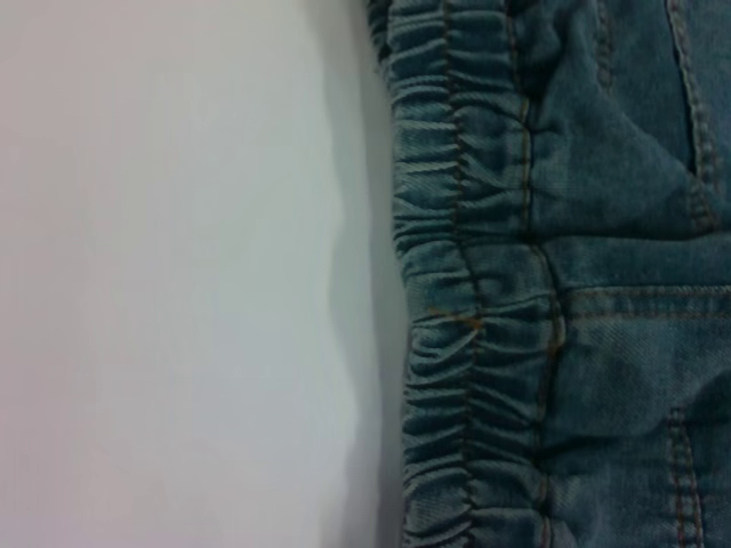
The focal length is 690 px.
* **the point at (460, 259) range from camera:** 201 mm.
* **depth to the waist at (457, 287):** 198 mm.
